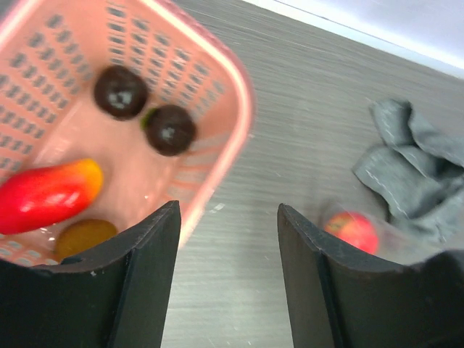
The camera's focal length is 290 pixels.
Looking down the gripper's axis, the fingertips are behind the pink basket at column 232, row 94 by 143 millimetres.
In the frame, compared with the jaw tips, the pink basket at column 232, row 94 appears higher.
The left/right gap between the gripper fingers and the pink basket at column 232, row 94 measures 2 millimetres to the right.
